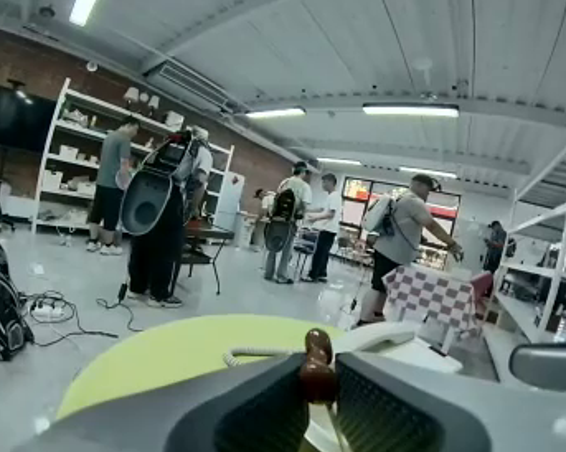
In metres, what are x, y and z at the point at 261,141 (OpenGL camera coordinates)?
(-0.424, 1.614, -4.603)

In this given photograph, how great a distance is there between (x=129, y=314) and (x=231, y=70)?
10.564 feet

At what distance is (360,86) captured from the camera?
274.2 centimetres

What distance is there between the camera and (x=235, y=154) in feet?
14.837

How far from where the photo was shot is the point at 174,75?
3181mm

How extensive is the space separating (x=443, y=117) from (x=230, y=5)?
2778mm

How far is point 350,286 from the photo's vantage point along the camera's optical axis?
3408 mm

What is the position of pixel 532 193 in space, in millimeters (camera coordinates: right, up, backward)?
(2453, 326, -1760)

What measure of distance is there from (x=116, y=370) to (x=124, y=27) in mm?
3812

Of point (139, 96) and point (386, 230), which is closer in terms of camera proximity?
point (386, 230)

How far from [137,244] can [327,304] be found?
194.4cm

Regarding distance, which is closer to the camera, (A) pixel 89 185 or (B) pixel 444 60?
(B) pixel 444 60

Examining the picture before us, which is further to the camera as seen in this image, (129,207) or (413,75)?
(413,75)

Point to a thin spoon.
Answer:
(319,363)

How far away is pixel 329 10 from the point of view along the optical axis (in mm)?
1697

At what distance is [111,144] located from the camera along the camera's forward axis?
2458mm

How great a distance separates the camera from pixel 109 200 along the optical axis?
256.7 centimetres

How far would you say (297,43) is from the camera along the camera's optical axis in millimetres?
2275
